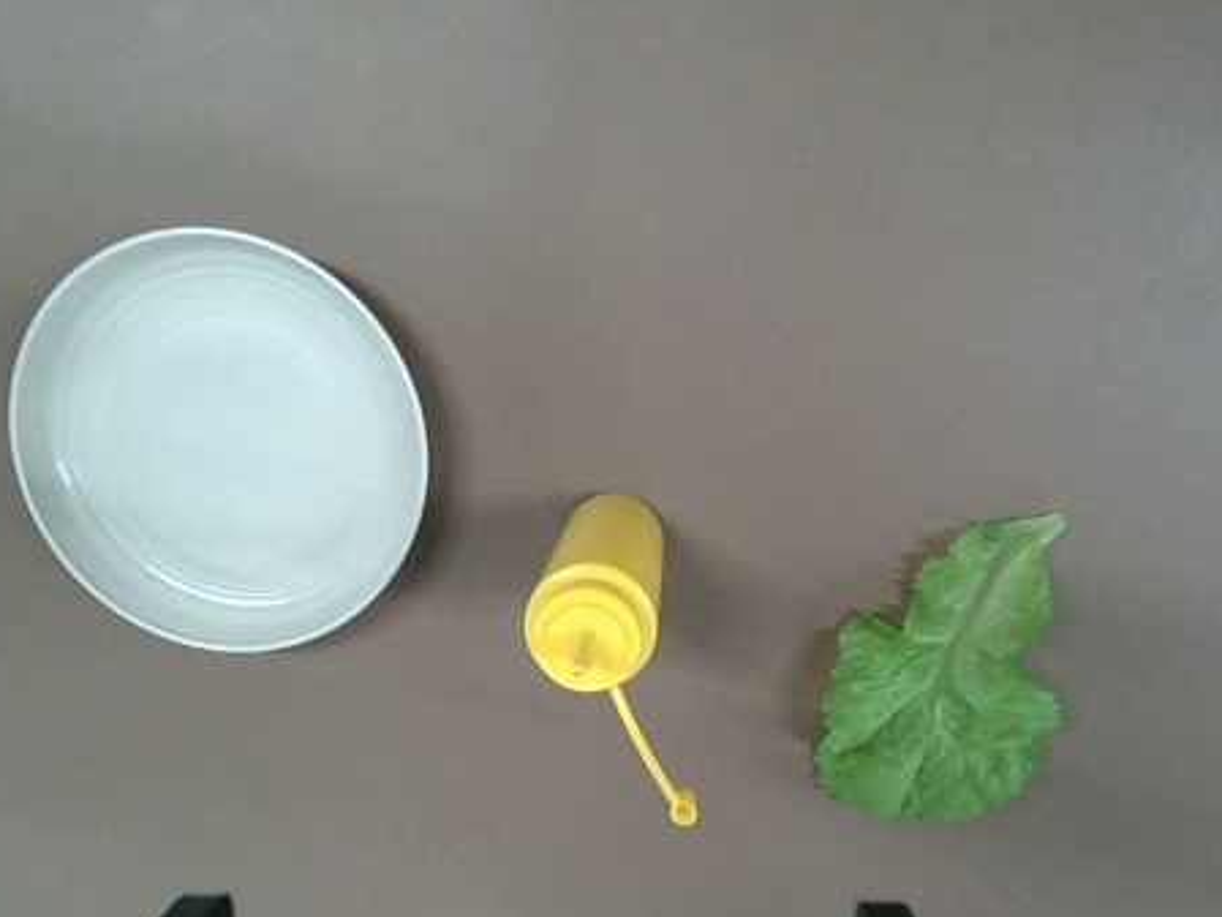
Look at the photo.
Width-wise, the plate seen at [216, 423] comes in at 198 mm.
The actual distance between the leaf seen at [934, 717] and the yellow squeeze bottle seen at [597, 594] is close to 218 mm.
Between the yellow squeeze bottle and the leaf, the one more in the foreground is the yellow squeeze bottle.
